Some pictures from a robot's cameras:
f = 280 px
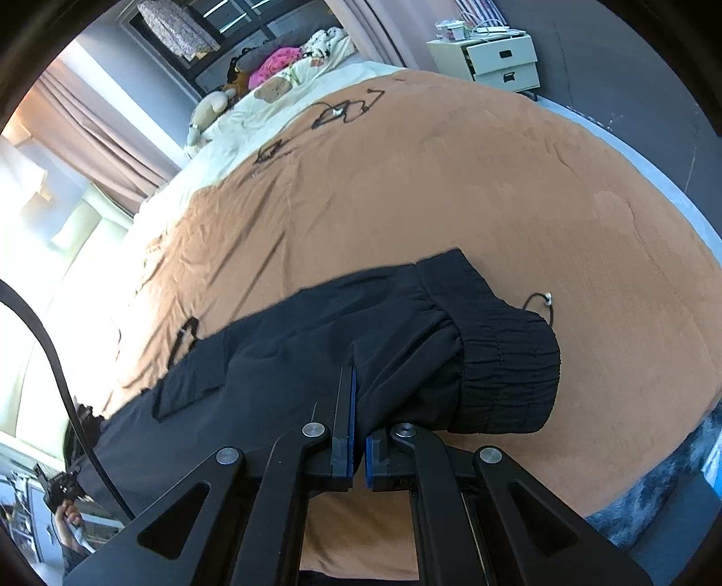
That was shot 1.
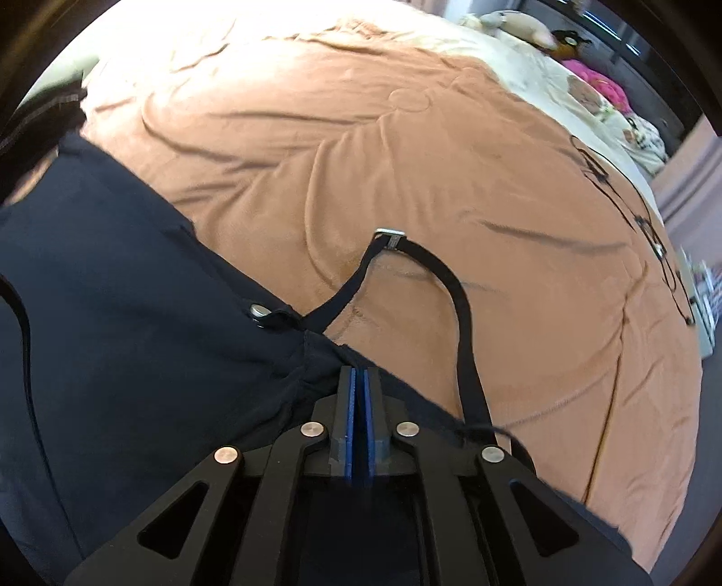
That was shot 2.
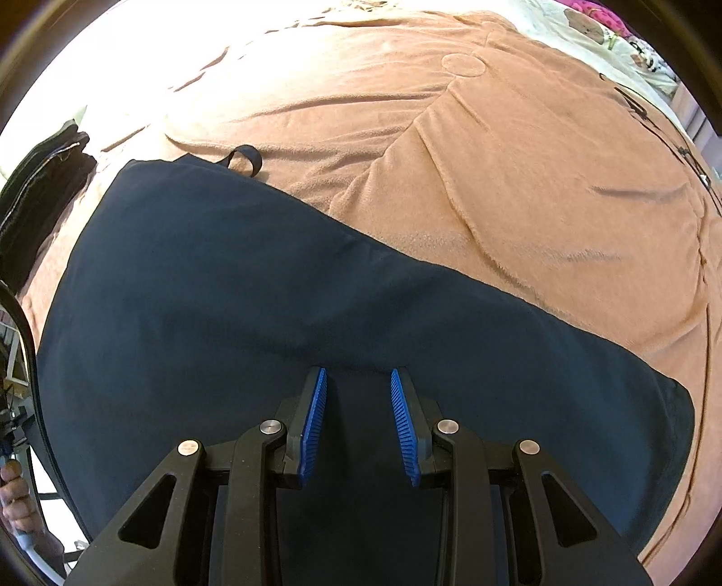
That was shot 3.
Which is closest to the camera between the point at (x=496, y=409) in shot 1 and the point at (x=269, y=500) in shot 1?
the point at (x=269, y=500) in shot 1

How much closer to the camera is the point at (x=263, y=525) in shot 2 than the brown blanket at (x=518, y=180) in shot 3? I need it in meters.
0.106m

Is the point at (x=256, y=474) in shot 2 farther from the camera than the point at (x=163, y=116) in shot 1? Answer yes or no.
no

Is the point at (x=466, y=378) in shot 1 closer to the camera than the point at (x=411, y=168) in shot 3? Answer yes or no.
yes

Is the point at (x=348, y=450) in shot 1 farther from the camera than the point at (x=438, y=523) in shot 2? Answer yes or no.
yes

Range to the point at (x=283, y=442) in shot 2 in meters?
approx. 0.069m

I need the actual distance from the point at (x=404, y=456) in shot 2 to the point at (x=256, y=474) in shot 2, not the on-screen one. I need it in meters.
approx. 0.040m

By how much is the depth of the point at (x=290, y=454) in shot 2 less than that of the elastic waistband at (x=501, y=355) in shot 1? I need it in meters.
0.039m

